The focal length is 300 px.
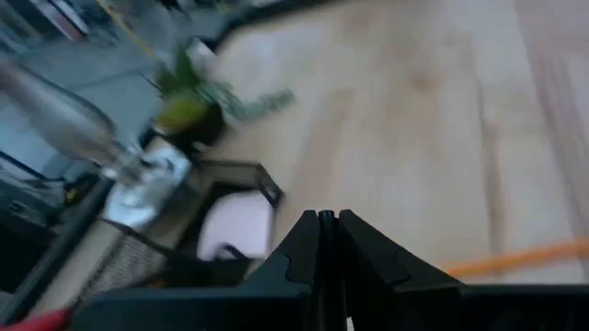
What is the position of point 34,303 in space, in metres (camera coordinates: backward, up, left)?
(-0.367, -0.168, 0.326)

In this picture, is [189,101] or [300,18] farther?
[300,18]

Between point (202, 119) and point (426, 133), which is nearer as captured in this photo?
point (426, 133)

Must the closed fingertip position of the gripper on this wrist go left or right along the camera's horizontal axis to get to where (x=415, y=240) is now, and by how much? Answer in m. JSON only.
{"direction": "right", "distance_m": 0.085}

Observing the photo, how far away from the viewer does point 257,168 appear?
28.7 cm

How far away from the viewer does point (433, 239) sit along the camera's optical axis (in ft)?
0.763

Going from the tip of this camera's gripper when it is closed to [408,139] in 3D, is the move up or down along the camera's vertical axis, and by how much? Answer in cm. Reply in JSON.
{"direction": "up", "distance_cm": 4.9}

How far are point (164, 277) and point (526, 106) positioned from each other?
1.211 feet

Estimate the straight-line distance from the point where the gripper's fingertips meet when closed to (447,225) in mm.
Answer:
168

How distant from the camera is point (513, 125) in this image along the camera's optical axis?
0.266 meters

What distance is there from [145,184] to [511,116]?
396mm

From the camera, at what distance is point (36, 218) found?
7.035 ft

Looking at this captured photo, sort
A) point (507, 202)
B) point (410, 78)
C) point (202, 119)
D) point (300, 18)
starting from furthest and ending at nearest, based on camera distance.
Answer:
1. point (300, 18)
2. point (202, 119)
3. point (410, 78)
4. point (507, 202)

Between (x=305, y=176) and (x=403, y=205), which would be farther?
(x=305, y=176)

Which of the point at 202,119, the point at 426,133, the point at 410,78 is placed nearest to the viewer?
the point at 426,133

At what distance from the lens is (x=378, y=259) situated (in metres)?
0.068

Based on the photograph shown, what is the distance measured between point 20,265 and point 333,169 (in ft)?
6.262

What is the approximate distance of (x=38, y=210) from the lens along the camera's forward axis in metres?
2.182

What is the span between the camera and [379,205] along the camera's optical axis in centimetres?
27.0

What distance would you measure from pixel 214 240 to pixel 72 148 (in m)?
0.173

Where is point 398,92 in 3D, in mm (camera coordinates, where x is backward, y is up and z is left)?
(-353, 90, -121)

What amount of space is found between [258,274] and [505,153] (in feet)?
0.883

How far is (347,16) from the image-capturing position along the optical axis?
528 millimetres

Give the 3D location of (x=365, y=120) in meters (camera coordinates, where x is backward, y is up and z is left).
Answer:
(-0.344, 0.055, -0.080)

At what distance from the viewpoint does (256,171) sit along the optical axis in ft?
0.947

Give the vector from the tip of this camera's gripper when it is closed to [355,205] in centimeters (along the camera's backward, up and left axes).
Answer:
(-17.0, -1.6, -4.5)

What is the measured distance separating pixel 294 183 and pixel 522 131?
0.717 feet
